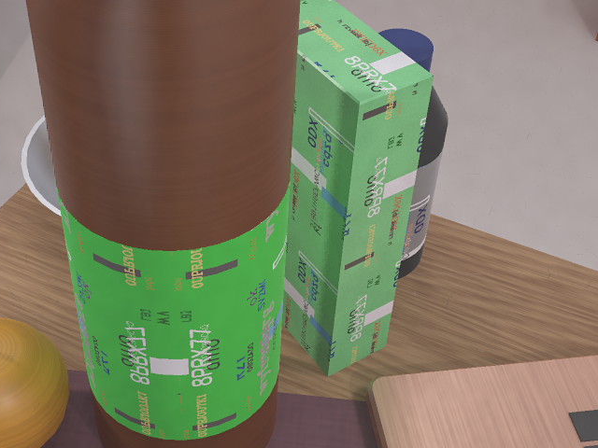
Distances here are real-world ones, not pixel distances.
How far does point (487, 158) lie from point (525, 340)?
134.1 centimetres

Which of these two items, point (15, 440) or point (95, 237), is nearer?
point (95, 237)

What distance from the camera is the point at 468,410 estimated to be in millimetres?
462

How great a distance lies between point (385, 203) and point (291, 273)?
0.08 meters

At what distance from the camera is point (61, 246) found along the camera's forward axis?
0.54m

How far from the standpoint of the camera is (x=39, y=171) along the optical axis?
1.837 feet

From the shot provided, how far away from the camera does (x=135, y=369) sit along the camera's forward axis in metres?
0.38

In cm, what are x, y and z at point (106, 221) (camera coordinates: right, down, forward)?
(-6.5, -0.1, 32.5)

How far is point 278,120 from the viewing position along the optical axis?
0.32m

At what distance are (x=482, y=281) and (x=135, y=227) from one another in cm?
27.2

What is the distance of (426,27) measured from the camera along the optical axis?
7.023 feet

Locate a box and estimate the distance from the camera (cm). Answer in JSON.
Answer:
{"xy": [348, 183], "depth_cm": 39.8}

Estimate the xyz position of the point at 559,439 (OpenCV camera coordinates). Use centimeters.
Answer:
(12.1, 10.1, 45.3)

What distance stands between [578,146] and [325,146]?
155.3 centimetres

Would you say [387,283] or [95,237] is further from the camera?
[387,283]

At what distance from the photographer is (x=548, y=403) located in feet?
1.53

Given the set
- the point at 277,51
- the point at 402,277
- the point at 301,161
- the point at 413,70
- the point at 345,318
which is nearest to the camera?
the point at 277,51

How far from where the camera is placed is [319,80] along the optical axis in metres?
0.39
